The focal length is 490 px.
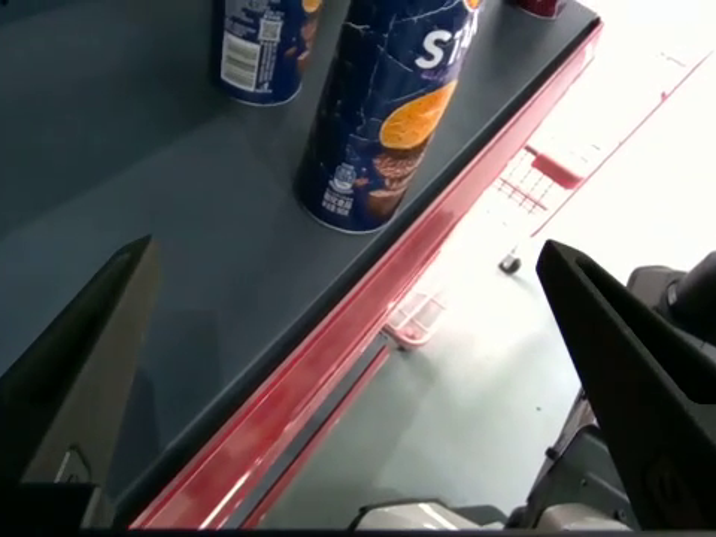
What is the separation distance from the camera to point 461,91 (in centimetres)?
38.9

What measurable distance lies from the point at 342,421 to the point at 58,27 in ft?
3.228

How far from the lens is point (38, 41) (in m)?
0.304

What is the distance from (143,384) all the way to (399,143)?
163mm

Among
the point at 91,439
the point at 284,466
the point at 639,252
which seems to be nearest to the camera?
the point at 91,439

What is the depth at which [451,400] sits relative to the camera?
1.288 metres

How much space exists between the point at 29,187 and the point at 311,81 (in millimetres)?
197

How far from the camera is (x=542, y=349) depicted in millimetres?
1505

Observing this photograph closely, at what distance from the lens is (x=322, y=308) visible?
0.849ft

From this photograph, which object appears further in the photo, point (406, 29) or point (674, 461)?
point (406, 29)

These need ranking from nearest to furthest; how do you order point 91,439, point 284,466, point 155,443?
1. point 91,439
2. point 155,443
3. point 284,466

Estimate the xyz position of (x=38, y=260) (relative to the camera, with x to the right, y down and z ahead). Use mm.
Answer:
(-153, -4, 219)

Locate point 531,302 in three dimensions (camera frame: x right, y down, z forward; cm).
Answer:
(53.9, 10.8, 159.8)

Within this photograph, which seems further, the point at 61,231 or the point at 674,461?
the point at 61,231

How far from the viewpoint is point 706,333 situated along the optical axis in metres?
0.530

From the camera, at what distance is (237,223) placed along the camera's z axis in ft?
0.865

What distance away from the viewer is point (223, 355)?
219mm

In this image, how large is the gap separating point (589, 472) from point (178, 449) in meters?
0.352

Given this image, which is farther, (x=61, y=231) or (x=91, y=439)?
(x=61, y=231)

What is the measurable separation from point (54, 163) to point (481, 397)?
4.088ft

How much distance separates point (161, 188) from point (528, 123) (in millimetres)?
311

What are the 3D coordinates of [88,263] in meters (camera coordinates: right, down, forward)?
(-0.131, -0.002, 0.225)

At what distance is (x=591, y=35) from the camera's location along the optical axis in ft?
1.706
